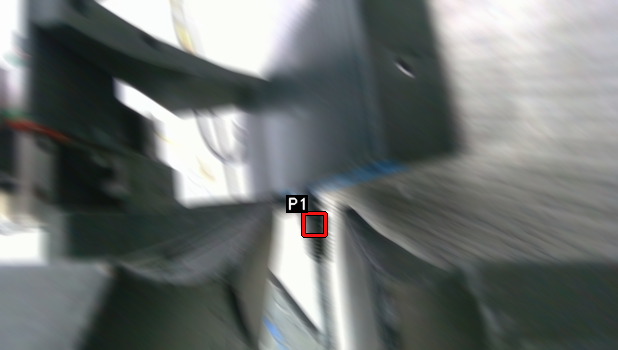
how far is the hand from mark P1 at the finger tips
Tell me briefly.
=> Roughly 0.008 meters.
